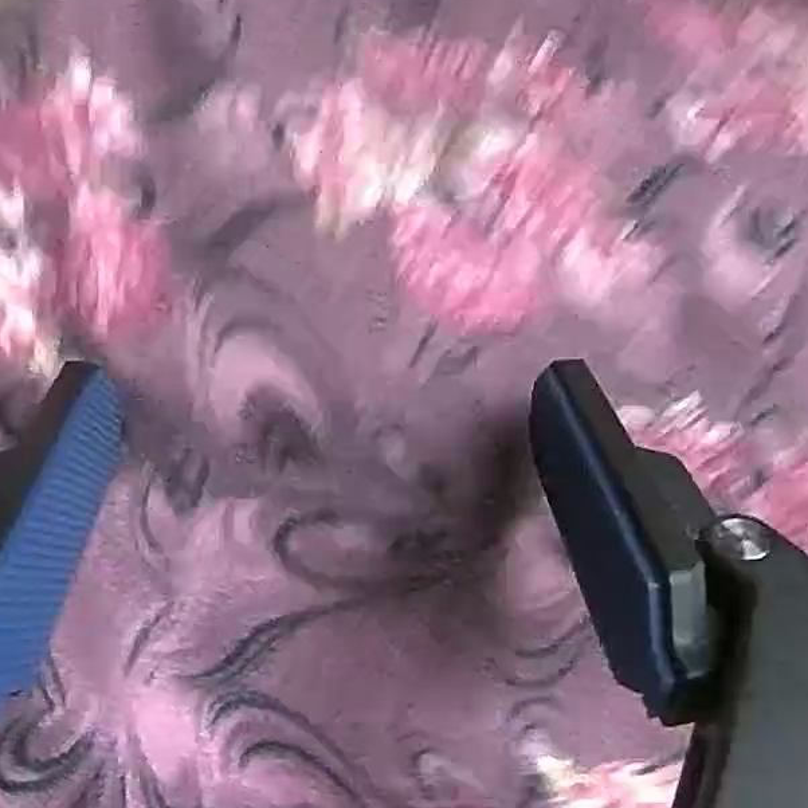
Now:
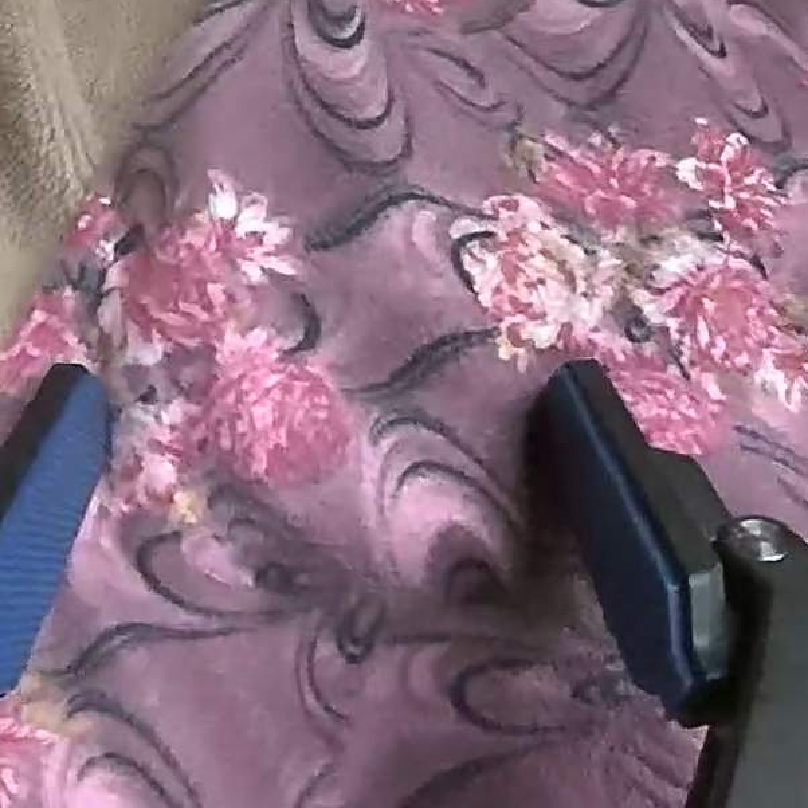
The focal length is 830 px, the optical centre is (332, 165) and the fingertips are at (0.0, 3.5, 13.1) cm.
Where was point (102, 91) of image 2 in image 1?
out of view
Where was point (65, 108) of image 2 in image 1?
out of view
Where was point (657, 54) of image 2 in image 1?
out of view
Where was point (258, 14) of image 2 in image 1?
out of view
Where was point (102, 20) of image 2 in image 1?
out of view
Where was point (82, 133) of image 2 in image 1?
out of view
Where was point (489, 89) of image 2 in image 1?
out of view
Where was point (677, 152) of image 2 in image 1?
[493, 50]
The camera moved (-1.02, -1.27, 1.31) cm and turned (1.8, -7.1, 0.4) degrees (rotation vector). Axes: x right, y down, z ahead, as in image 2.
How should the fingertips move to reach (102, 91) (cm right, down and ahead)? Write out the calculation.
Match in image 1: out of view, so can't triangulate
Depth: about 15.1 cm
Right of the camera = (x - centre x) * depth / focal length = (102 - 332) * 15.1 / 830 = -4.2 cm
Down from the camera = (y - centre y) * depth / focal length = (91 - 165) * 15.1 / 830 = -1.3 cm
From the fingertips = (right, down, depth) - fingertips = (-4.2, -1.3, 15.1) - (0.0, 3.5, 13.1) = (-4.2, -4.8, 2.0) cm
Is that point where the fingertips would close? no
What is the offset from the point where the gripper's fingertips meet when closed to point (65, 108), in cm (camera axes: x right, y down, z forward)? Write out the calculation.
Match in image 1: out of view, so can't triangulate
Depth: about 14.8 cm
Right of the camera: about -5.0 cm
Down from the camera: about -1.1 cm
From the fingertips = (right, down, depth) - fingertips = (-5.0, -1.1, 14.8) - (0.0, 3.5, 13.1) = (-5.0, -4.6, 1.7) cm
Is that point where the fingertips would close? no
